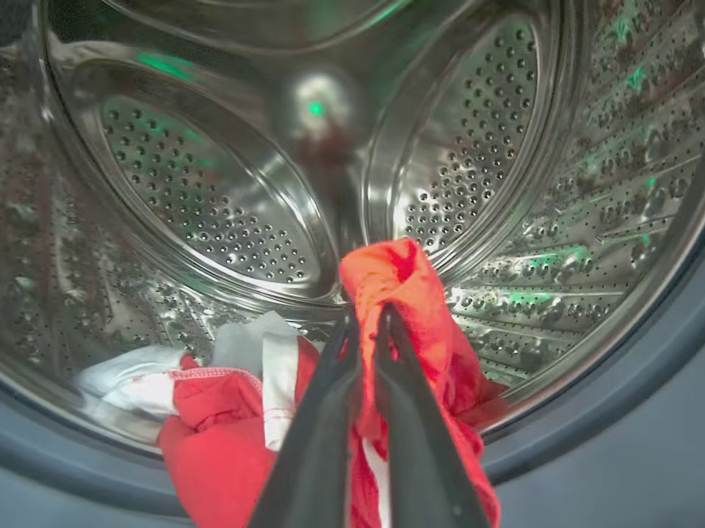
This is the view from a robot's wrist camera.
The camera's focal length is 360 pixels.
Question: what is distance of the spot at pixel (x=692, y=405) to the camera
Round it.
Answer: 10 cm

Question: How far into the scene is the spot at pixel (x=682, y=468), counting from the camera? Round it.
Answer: 10 cm

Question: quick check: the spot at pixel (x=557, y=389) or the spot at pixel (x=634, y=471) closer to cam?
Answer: The spot at pixel (x=634, y=471)

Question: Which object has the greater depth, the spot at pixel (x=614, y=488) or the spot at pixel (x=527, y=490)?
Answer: The spot at pixel (x=527, y=490)

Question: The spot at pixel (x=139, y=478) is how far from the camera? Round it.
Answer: 18 cm

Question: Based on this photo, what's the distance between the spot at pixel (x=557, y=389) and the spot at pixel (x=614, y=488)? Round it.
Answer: 4 cm

